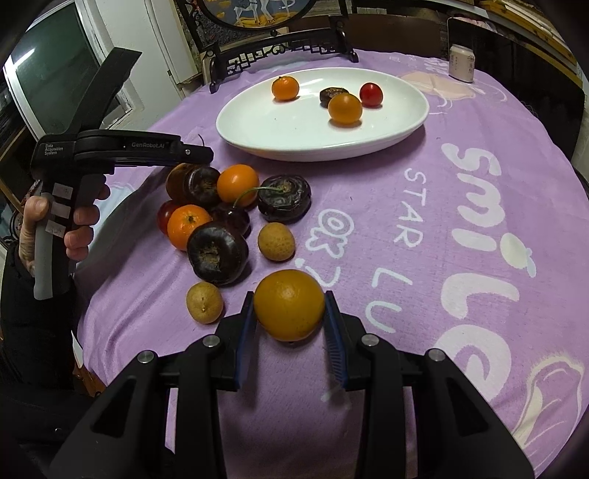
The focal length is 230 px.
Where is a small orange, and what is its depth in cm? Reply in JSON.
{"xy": [288, 303], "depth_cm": 9.9}
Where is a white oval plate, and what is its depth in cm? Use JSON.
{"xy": [257, 121], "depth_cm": 26.5}
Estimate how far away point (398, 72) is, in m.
0.34
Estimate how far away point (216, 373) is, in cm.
6.4
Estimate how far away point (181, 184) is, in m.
0.18
